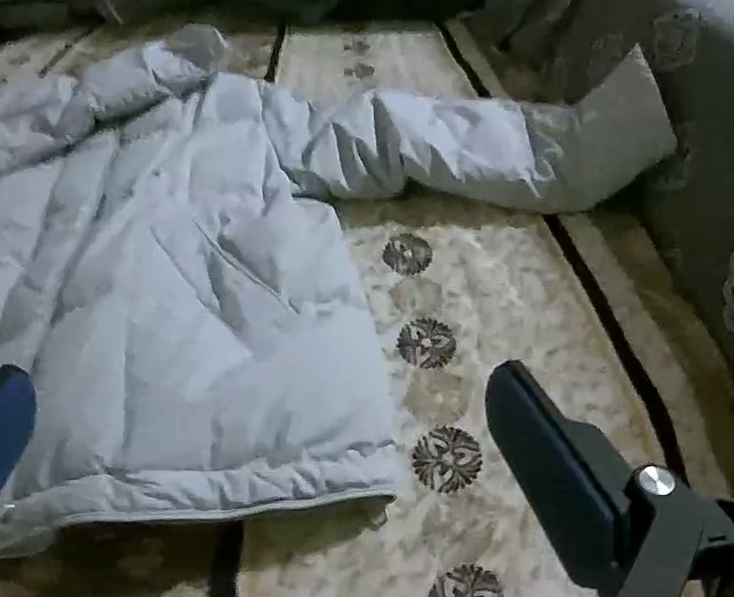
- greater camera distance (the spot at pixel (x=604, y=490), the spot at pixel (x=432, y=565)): the spot at pixel (x=432, y=565)
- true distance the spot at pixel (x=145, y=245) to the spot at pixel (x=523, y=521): 0.313 metres
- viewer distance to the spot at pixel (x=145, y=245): 0.356 metres
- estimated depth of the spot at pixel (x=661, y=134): 0.447 metres
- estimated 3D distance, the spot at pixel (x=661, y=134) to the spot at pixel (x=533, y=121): 0.162 metres
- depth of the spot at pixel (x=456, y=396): 0.385 metres
